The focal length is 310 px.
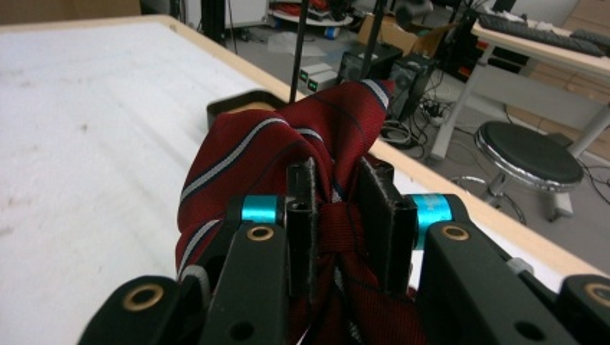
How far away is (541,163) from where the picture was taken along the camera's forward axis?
2.899 ft

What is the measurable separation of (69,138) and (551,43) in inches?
55.59

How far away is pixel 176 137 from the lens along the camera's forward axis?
366 millimetres

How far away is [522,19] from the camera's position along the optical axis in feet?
4.21

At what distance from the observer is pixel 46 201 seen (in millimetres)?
268

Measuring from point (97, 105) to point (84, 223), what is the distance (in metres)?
0.20

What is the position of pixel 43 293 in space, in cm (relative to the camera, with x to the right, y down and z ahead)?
(-17.8, 8.3, 21.2)

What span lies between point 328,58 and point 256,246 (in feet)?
8.37

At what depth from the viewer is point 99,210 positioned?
0.887 ft

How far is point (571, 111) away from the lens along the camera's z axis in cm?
145.6

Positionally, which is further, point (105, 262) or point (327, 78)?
point (327, 78)

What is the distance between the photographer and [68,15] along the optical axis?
161.9 cm

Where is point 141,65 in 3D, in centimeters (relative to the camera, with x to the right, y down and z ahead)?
(-25.5, -17.0, 48.8)

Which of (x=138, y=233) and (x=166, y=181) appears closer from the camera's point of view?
(x=138, y=233)

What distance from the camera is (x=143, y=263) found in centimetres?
24.1

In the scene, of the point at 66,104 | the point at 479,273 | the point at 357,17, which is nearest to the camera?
the point at 479,273

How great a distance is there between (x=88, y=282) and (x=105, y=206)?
7.5 centimetres
